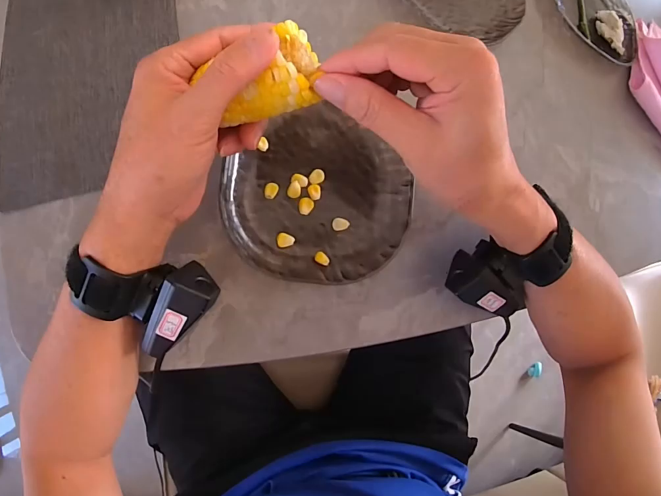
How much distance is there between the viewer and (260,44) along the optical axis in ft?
0.618

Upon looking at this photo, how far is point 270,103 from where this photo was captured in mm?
215

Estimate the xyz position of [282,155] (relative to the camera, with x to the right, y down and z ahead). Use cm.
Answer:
(-3.7, -7.3, 31.2)

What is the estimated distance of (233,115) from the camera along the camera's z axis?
22.1cm

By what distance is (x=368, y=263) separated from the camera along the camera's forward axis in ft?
1.020

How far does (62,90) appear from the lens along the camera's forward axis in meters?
0.288

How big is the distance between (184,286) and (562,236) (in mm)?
251

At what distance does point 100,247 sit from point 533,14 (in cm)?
46.5

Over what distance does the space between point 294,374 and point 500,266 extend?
42.5 centimetres

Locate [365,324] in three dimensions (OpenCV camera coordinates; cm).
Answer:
(2.9, 6.1, 32.3)

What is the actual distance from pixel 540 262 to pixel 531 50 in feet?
0.778

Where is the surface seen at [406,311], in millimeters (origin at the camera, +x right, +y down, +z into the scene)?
(63, 52, 328)

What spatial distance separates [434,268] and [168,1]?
335 millimetres

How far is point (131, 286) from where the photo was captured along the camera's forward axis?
227 mm

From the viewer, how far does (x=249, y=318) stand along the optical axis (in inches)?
12.42

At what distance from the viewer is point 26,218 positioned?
0.287 m

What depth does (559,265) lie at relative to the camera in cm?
25.2
